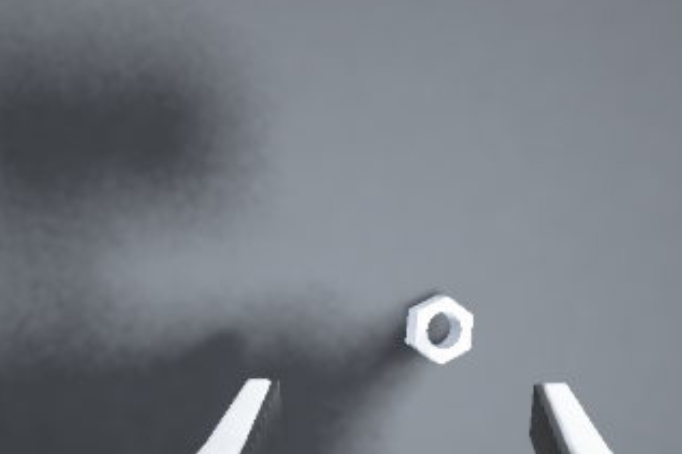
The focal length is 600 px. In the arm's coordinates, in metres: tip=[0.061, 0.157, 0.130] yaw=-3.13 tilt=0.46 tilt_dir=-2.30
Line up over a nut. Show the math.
Nut: pixel (455, 336)
Where the gripper would land: (344, 364)
Error right in the picture ≈ 0.037 m
Error up in the picture ≈ 0.009 m
Picture right, in the arm's axes = (cos(yaw), sin(yaw)) = (cos(-3.13), sin(-3.13)) = (-1.000, -0.012)
Picture up, in the arm's axes = (-sin(yaw), cos(yaw)) = (0.012, -1.000)
Move = error right × picture right + error up × picture up = 0.037 × (-1.000, -0.012) + 0.009 × (0.012, -1.000) = (-0.037, -0.009) m
Goal = tip + move = (0.061, 0.157) + (-0.037, -0.009) = (0.024, 0.148) m
Length of the move = √((-0.037)² + (-0.009)²) = 0.038 m
Lined up before moving (within 0.02 m)? 0.038 ≥ 0.02, so no
